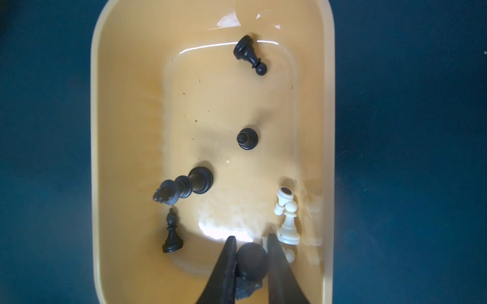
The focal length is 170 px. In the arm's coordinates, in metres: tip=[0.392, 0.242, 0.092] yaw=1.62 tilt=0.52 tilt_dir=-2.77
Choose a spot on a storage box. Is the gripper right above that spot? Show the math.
Storage box: at (126, 132)
Where the gripper would land: (246, 247)
Error right in the image ≈ -0.109 m
Error up in the image ≈ 0.065 m
Image right, in the arm's axes = (cos(yaw), sin(yaw)) = (cos(1.62), sin(1.62)) = (-0.049, 0.999)
Image up, in the arm's axes = (-sin(yaw), cos(yaw)) = (-0.999, -0.049)
Move = error right × image right + error up × image up = -0.109 × (-0.049, 0.999) + 0.065 × (-0.999, -0.049) = (-0.060, -0.112) m
Goal = tip + move = (0.392, 0.242) + (-0.060, -0.112) = (0.332, 0.130) m
Distance to move = √((-0.060)² + (-0.112)²) = 0.127 m
Lined up (within 0.02 m)? 0.127 ≥ 0.02, so no
